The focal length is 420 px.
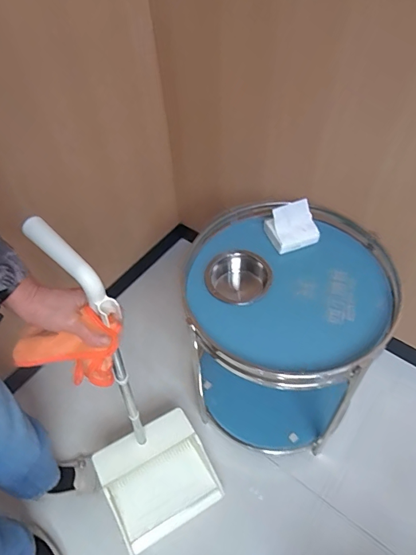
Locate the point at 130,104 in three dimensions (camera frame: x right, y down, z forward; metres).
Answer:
(-0.212, -0.471, 1.145)

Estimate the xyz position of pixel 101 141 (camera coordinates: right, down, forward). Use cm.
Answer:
(-29.2, -37.2, 114.8)

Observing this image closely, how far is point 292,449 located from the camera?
1.127m

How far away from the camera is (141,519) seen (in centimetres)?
102.2

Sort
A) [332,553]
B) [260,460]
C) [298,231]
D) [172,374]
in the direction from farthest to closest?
[172,374] → [260,460] → [332,553] → [298,231]

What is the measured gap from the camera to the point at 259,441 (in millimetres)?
1128

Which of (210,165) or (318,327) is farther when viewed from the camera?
(210,165)

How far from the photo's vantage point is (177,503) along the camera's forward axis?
1.052 m

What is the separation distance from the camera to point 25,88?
89.6 centimetres

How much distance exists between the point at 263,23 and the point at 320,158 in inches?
13.71

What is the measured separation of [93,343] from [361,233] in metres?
0.672

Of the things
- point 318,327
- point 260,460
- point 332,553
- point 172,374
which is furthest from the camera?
point 172,374

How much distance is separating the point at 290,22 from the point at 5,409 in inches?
38.65

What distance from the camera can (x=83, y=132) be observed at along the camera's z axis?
1.088 m

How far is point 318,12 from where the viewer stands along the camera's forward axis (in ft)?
2.927

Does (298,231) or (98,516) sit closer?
(298,231)

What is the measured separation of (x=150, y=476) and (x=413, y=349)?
33.21 inches

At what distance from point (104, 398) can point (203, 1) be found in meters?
1.103

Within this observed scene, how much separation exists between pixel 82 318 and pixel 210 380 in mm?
789

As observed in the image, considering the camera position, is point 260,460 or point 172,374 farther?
point 172,374

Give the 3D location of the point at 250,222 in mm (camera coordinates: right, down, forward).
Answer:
(102, -134, 1016)

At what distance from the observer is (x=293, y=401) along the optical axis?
1219mm

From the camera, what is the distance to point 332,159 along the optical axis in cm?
105.2
